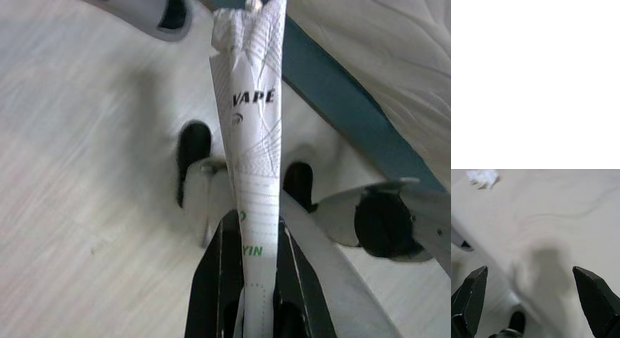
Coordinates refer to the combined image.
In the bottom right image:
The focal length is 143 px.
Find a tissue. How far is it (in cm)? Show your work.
Pixel: (483, 176)
Endpoints: (468, 179), (498, 179)
Size in the image = 498 - 468 = 30 px
True size ≈ 6.5 cm
Distance from the camera = focal length × true size / size in the image = 143 × 6.5 / 30 = 31.0 cm
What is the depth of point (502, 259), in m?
0.24
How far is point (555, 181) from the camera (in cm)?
27.5
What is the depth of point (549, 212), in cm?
25.5
